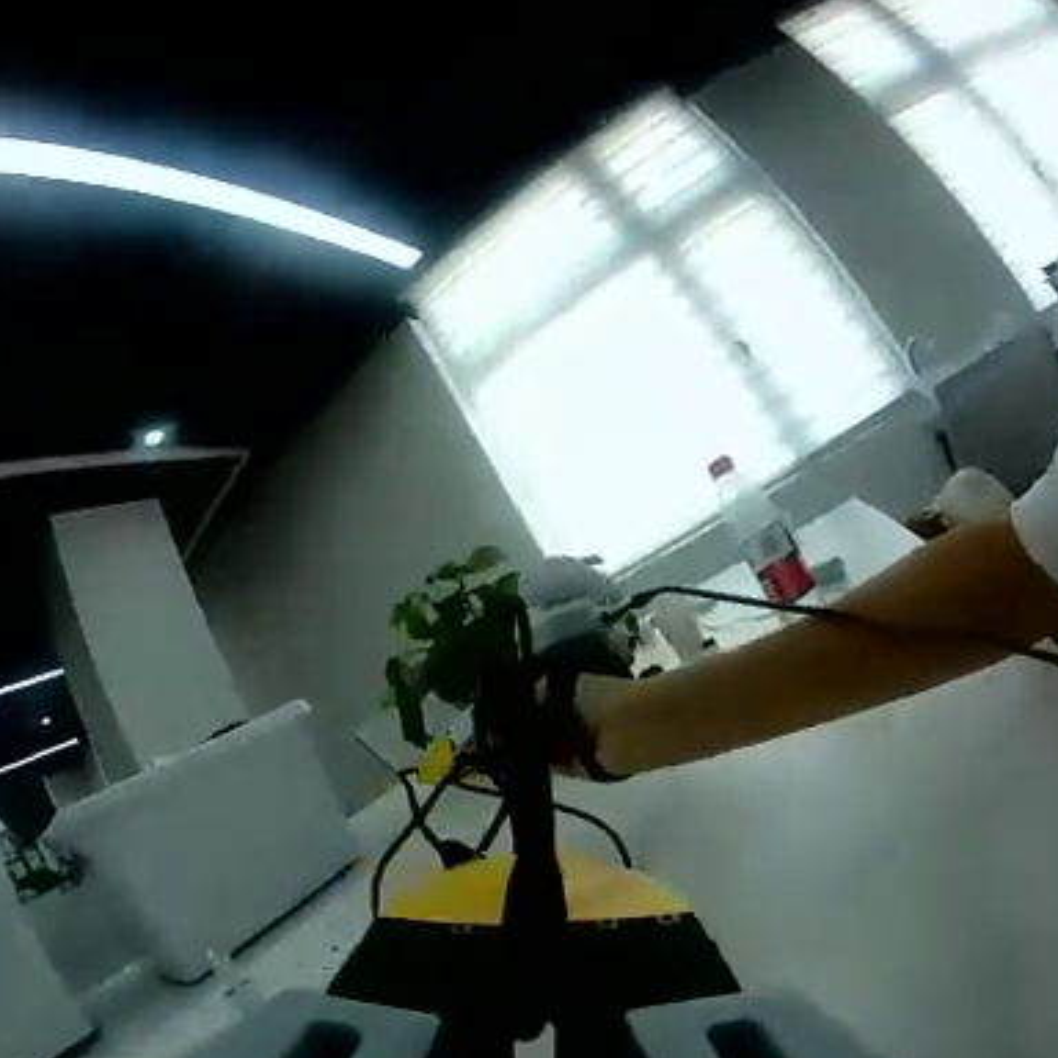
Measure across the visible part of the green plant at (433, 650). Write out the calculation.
Physical span ≈ 29.8 cm
Edges: (402, 720), (480, 547)
Apparent span = √((480 - 402)² + (720 - 547)²) = 190 px
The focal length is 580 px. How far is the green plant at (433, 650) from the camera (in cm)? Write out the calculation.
Distance = focal length · physical span / apparent span = 580 · 29.8 / 190 = 91.0 cm
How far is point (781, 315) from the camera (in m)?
2.063
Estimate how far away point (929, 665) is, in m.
0.222
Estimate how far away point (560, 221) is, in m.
2.397
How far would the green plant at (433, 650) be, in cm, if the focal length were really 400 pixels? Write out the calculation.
Distance = focal length · physical span / apparent span = 400 · 29.8 / 190 = 62.7 cm
